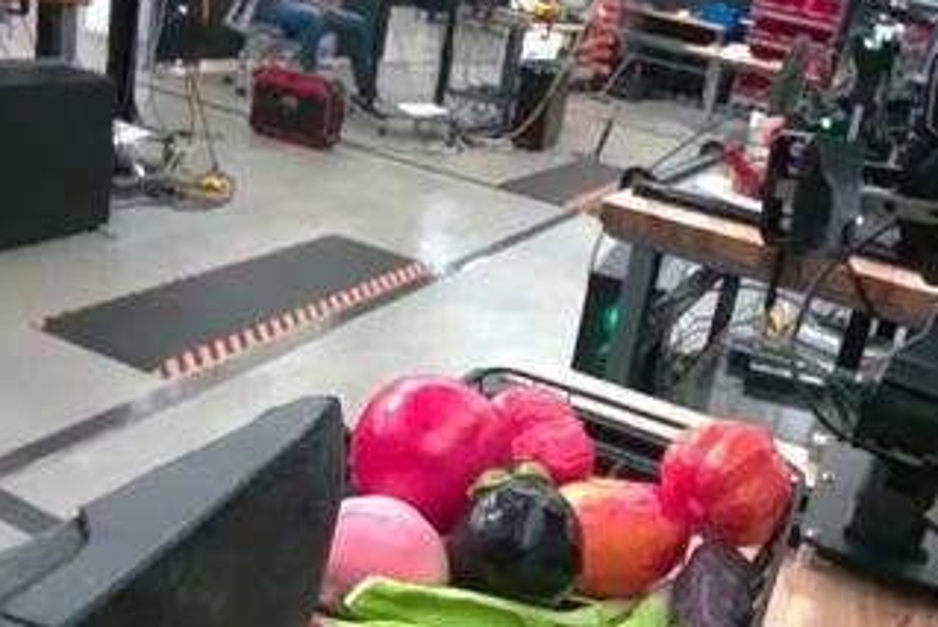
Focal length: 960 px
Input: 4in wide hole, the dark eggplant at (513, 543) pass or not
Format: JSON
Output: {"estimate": true}
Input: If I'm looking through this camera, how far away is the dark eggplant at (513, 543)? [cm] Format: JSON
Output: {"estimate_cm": 42.4}
